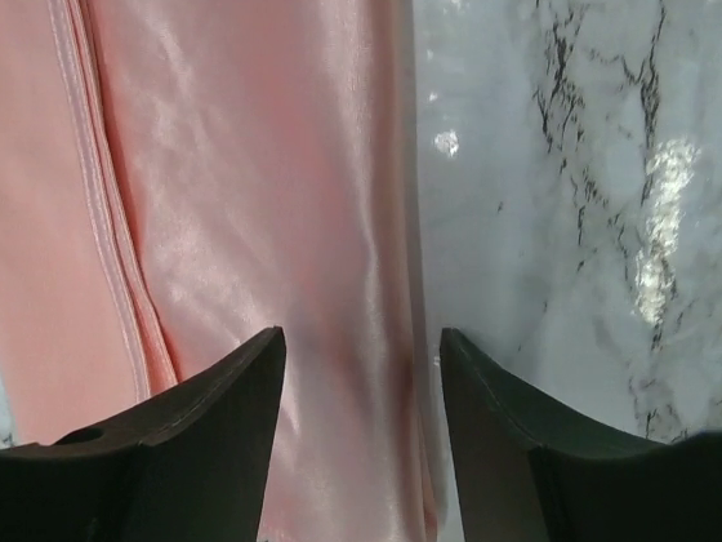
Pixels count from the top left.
Query: How far does the pink cloth at (183, 132) sit to either side of the jaws in inches? Tell me briefly.
Result: Something like 2.1 inches left.
Query: If the hand keeps moving straight where it points, how far until the fingertips are level with the pink cloth at (183, 132) in inches? Tell me briefly.
Result: Something like 2.0 inches.
